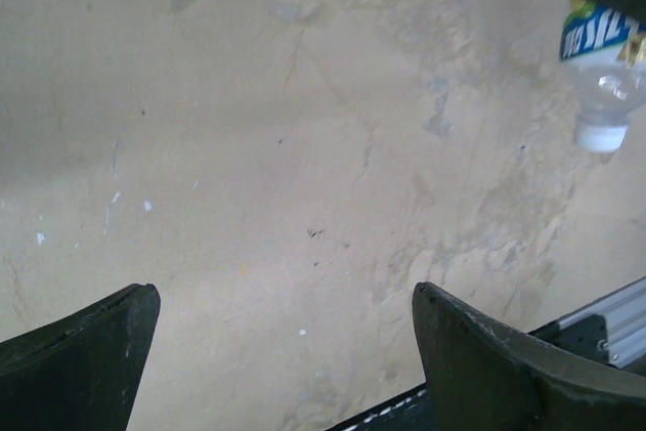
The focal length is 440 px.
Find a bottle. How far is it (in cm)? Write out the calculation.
Pixel: (619, 56)
Edges: (574, 132), (631, 19)
Apparent size = sqrt((631 - 574)^2 + (132 - 19)^2) = 127 px
Real size ≈ 7.6 cm
Distance from the camera = focal length * real size / apparent size = 440 * 7.6 / 127 = 26.3 cm
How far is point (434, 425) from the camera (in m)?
0.441
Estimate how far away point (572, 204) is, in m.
0.505
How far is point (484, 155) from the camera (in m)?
0.442
